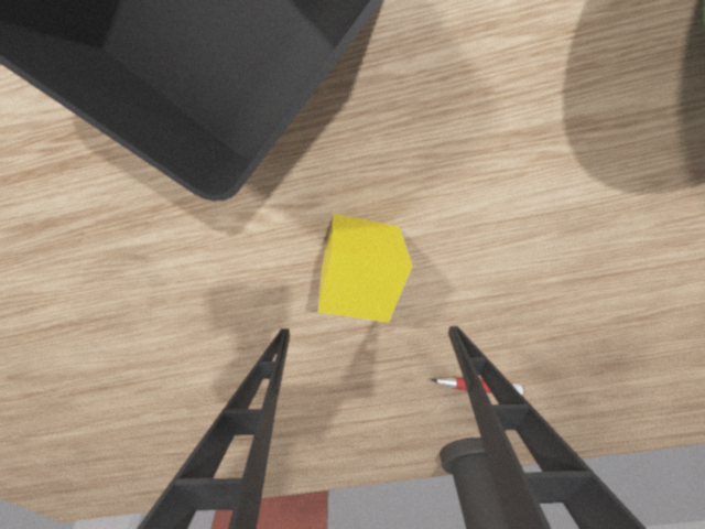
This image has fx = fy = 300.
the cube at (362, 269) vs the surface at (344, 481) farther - The surface at (344, 481).
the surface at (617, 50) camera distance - 7 inches.
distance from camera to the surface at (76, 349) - 12 inches.
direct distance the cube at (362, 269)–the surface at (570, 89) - 7 inches.
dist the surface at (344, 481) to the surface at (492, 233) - 20 inches.
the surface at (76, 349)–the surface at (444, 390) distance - 16 inches.
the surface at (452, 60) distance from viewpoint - 7 inches.
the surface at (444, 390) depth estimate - 15 inches.
